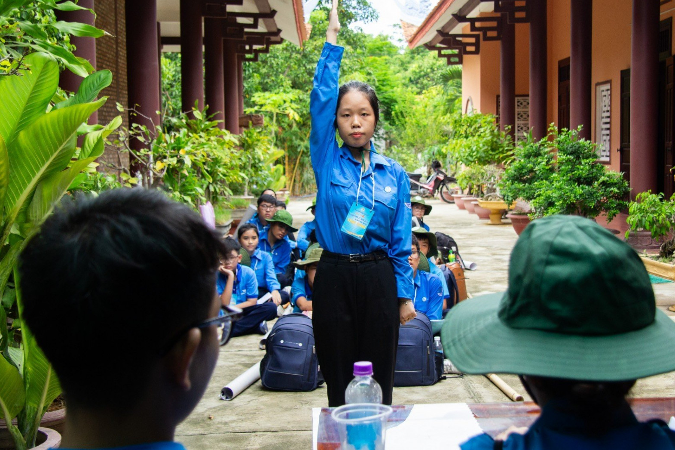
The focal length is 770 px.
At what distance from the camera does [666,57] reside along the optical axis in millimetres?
9646

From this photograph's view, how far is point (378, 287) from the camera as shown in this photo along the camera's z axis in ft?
9.47

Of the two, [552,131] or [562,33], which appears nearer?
[552,131]

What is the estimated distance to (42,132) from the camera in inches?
109

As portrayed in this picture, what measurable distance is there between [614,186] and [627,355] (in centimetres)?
779

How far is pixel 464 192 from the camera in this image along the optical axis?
1764cm

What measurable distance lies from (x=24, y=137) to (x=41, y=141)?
6 centimetres

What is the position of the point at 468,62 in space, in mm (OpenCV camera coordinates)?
(3483, -4311, 20144)

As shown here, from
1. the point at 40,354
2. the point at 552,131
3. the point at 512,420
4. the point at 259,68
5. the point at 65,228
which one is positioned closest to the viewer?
the point at 65,228

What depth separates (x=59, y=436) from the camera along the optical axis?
10.0 ft

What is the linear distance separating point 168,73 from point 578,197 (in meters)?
14.4

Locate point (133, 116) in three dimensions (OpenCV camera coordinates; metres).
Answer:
(-2.38, -1.27, 9.01)

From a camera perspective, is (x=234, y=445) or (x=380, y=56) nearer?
(x=234, y=445)

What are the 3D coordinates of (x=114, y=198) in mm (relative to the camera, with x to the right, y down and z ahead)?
(-305, -36, 1059)

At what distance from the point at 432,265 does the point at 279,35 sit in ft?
43.3

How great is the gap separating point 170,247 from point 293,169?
71.4 ft

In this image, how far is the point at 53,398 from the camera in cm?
285

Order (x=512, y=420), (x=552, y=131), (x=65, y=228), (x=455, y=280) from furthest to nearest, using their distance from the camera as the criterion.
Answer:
1. (x=552, y=131)
2. (x=455, y=280)
3. (x=512, y=420)
4. (x=65, y=228)

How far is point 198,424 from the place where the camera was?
13.1 feet

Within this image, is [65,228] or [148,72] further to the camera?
[148,72]

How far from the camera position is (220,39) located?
13.0 metres

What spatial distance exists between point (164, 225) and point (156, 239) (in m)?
0.02

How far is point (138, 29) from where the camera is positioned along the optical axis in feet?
25.5
